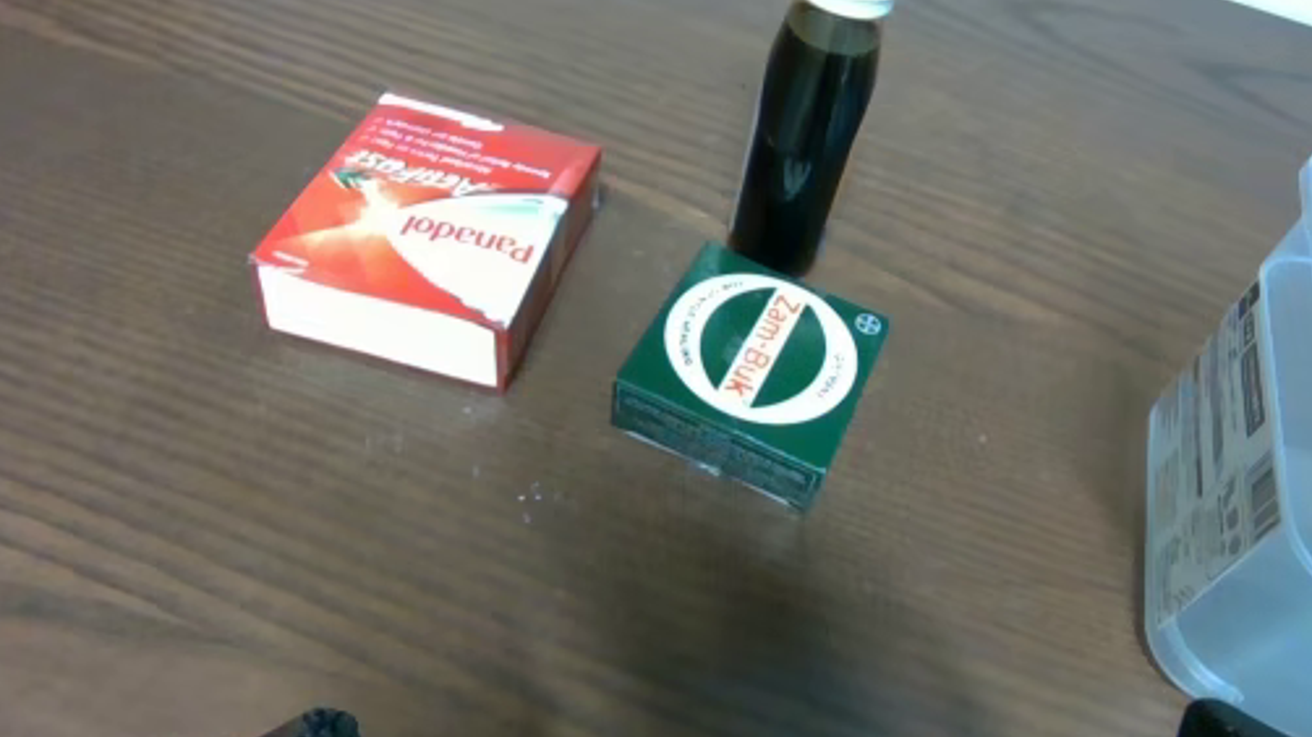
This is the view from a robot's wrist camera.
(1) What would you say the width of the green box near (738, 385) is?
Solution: approximately 0.062 m
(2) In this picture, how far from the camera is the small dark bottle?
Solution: approximately 0.237 m
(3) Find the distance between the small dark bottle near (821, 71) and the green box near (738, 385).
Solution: approximately 0.091 m
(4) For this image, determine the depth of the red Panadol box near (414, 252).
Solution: approximately 0.234 m
